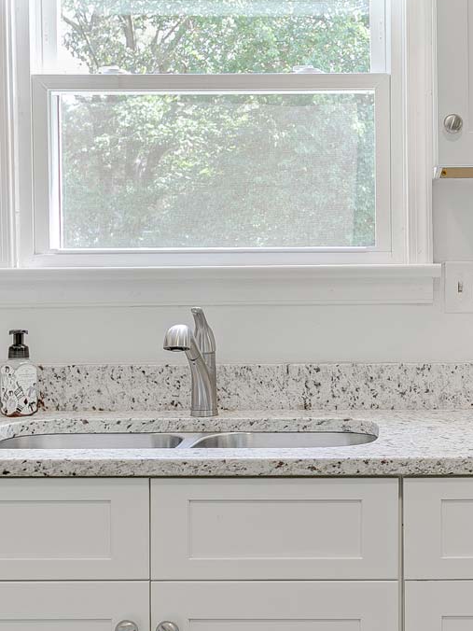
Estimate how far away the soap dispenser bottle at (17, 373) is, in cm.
207.2
